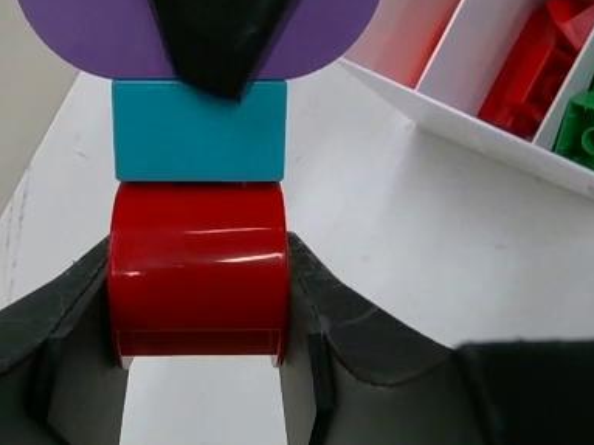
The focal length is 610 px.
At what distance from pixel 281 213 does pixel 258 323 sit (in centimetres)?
2.1

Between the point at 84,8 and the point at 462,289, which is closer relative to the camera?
the point at 84,8

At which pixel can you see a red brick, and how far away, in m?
(199, 270), 0.109 m

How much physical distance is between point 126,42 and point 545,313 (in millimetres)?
303

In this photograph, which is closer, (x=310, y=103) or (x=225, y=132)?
(x=225, y=132)

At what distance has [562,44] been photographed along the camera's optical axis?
0.320 metres

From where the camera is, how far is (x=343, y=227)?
40.9 centimetres

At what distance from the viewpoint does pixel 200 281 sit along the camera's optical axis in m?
0.108

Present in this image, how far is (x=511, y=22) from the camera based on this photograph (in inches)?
12.74

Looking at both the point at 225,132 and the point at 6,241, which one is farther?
the point at 6,241

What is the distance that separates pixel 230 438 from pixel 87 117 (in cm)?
31.7

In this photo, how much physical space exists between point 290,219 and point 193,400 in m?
0.149

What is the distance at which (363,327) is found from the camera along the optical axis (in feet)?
0.289

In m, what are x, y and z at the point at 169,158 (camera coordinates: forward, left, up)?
(0.114, 0.024, 0.012)

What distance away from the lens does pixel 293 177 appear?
1.422 feet

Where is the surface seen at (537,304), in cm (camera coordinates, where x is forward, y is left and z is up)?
(34.7, -12.8, -4.4)

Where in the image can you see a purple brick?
(75,14)

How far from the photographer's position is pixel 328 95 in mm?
431

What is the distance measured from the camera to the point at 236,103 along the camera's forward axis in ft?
0.363

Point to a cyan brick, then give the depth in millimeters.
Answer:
(199, 131), 112 millimeters
